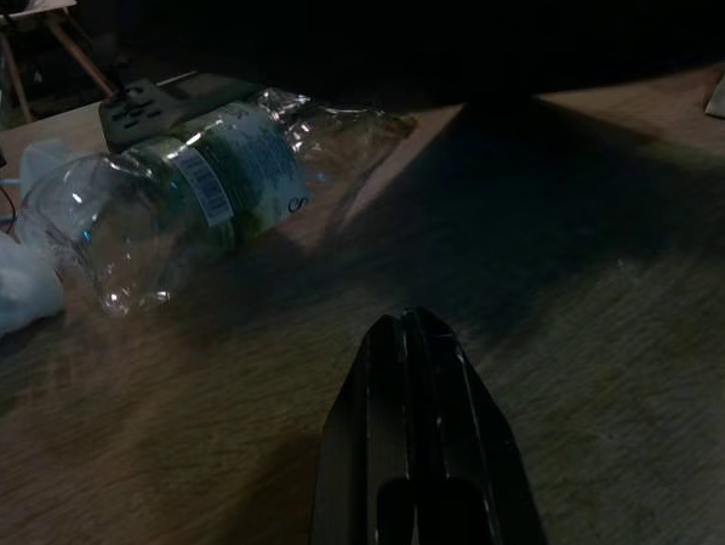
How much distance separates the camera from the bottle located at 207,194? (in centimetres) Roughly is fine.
19 cm
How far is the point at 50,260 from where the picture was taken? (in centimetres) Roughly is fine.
20 cm
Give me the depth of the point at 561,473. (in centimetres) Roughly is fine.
13 cm
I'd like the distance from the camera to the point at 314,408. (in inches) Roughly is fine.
6 in
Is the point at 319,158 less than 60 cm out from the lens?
yes
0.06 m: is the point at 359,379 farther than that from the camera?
yes
